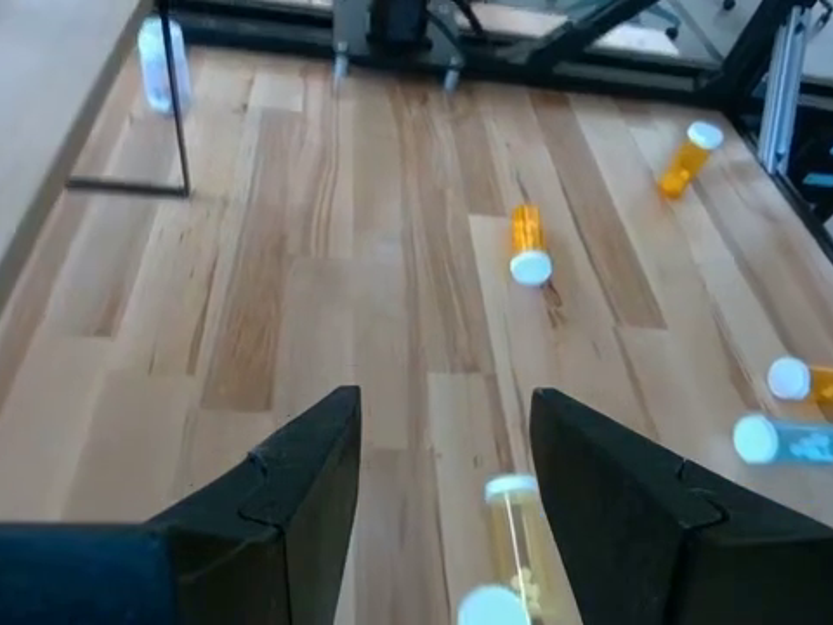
### Would it be wrong to deny that the yellow medicine bottle at column 530, row 266 is to the right of the white cap at column 788, row 374, from the camera's perspective?
no

### Imagine looking back at the camera from the far side of the scene. Would the yellow medicine bottle at column 530, row 266 be on your left or right compared to the white cap at column 788, row 374?
right

